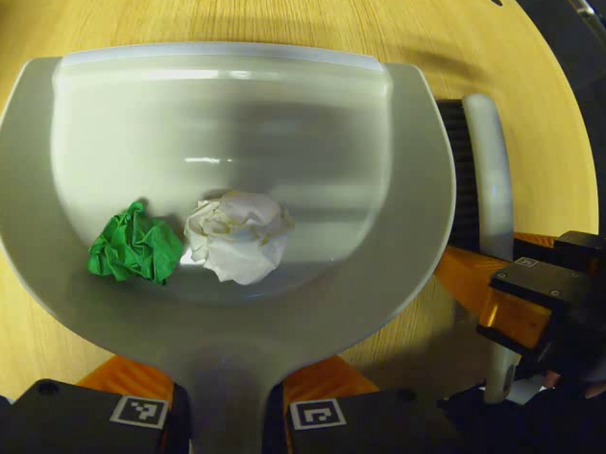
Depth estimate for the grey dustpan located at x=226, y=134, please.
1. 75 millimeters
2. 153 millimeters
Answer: 2. 153 millimeters
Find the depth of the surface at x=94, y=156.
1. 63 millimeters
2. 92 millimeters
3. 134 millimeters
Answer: 3. 134 millimeters
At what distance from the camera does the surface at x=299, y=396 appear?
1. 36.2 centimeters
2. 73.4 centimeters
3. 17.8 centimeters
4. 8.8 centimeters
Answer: 4. 8.8 centimeters
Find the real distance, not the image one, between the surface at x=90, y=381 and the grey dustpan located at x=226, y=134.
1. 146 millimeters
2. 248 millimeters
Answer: 1. 146 millimeters
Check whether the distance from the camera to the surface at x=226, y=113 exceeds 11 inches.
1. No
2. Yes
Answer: 1. No
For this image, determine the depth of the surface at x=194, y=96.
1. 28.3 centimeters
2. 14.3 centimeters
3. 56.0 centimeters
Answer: 2. 14.3 centimeters
